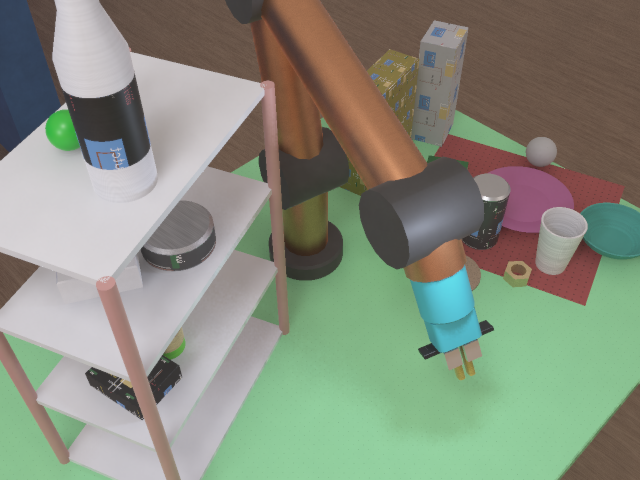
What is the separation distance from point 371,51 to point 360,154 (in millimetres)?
2656

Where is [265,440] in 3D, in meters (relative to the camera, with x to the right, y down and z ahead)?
(-0.075, 0.275, 0.978)

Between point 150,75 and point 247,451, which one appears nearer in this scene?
point 150,75

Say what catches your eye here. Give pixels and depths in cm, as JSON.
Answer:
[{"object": "can", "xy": [493, 211], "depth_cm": 114.8}, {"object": "nut", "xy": [519, 269], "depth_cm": 117.6}]

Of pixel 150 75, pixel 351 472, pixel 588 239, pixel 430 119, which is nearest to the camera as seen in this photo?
pixel 150 75

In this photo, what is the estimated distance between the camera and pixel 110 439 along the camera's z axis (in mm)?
971

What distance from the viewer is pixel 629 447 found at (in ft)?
6.403

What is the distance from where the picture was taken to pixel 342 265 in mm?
1198

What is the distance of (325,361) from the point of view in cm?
106.6

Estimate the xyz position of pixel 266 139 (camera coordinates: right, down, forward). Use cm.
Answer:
(-6.2, -11.6, 82.6)

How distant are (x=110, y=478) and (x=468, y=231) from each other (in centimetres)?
56.7

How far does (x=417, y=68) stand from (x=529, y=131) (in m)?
1.784

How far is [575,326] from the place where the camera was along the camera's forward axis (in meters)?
1.108

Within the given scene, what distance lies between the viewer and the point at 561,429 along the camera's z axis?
987 mm

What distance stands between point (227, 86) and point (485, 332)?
0.420 meters

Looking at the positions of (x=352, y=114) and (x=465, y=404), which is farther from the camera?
(x=465, y=404)

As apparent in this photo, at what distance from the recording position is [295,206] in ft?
3.567

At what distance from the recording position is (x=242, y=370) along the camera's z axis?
3.432 ft
